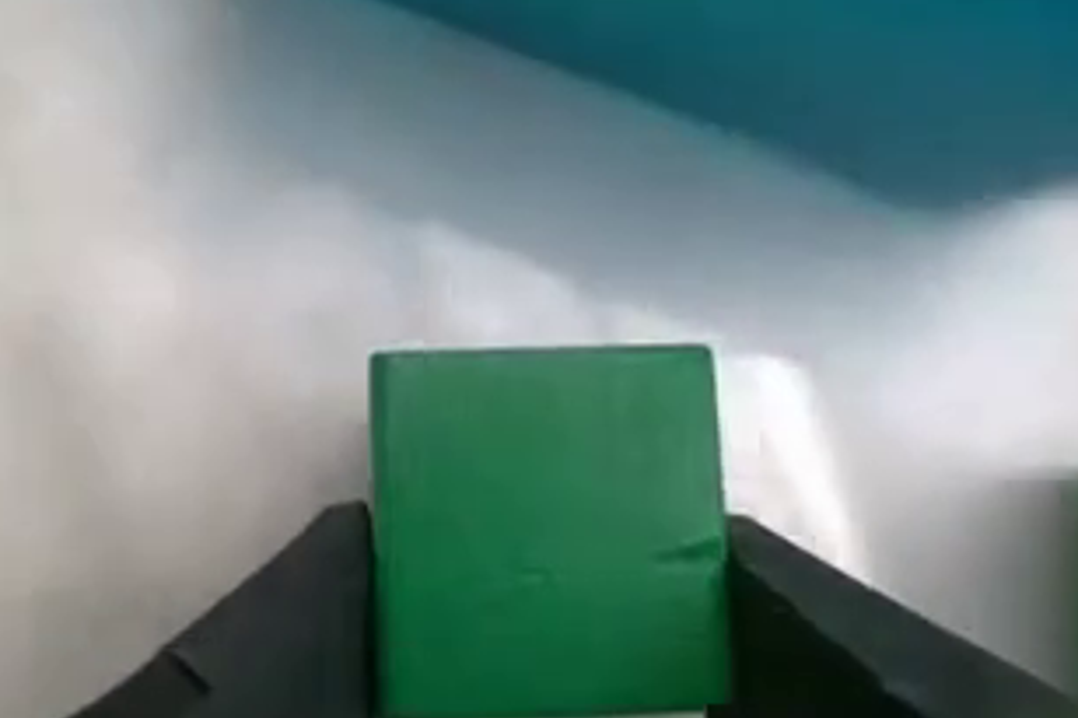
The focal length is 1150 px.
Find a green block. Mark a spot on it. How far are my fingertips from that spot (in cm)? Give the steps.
Where the fingertips would meet: pixel (537, 578), depth ≈ 10.9 cm
Green block: pixel (544, 450), depth ≈ 9.5 cm
Ahead = object depth - fingertip depth = 9.5 - 10.9 = -1.4 cm
Right of the fingertips ≈ -0.1 cm
Down from the fingertips ≈ -1.3 cm
Straight-line distance = √(ahead² + right² + down²) = √((-1.4)² + (-0.1)² + (-1.3)²) = 1.9 cm
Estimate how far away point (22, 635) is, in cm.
12.8
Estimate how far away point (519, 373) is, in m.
0.096
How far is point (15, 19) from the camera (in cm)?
13.6
